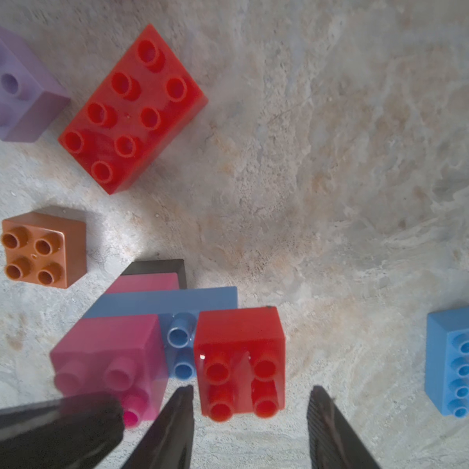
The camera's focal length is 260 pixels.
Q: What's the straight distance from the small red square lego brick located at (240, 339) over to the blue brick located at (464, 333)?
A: 5.9 inches
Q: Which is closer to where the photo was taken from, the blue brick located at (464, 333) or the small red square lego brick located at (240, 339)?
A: the small red square lego brick
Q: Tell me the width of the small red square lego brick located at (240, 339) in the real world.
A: 1.1 inches
